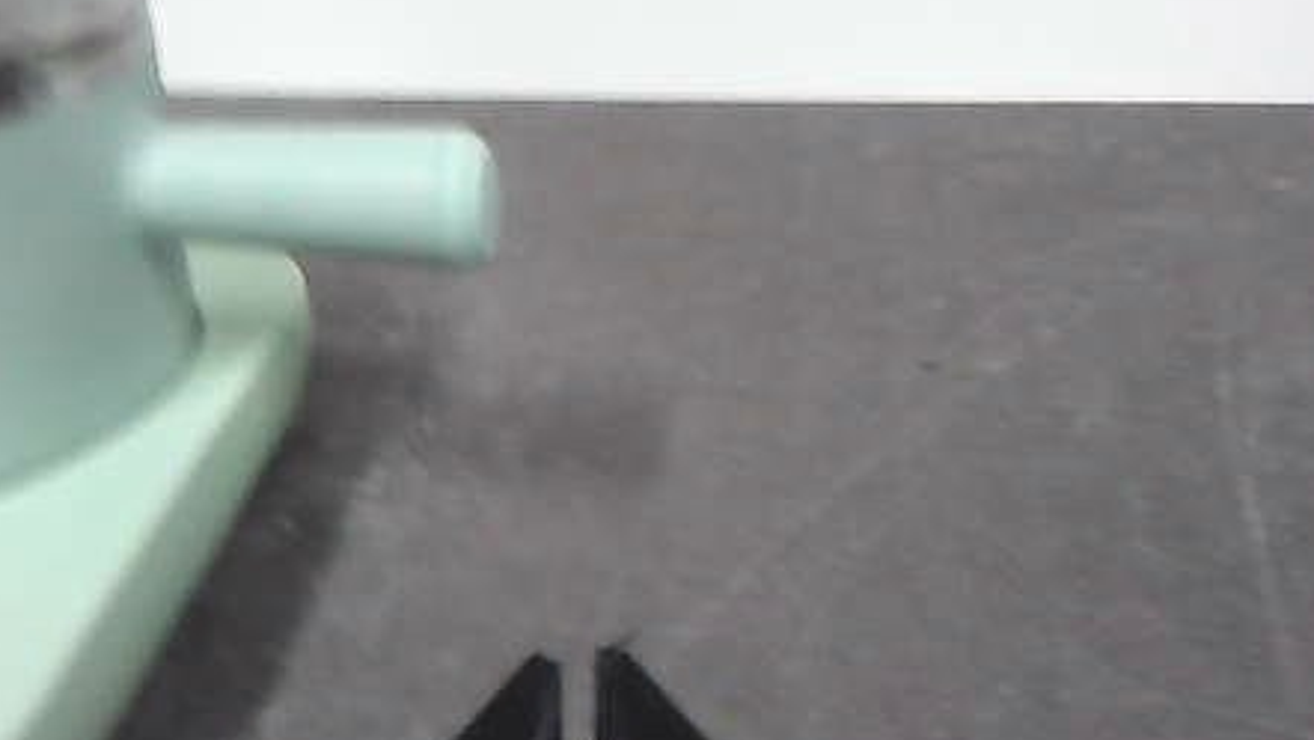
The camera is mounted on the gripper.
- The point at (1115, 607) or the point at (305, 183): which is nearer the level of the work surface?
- the point at (1115, 607)
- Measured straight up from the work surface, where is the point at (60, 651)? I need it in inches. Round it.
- 2in
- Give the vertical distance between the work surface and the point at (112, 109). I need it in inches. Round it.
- 5in
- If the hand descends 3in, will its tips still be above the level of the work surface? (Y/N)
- Y
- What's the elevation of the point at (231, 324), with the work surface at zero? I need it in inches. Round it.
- 2in
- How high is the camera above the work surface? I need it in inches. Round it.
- 9in
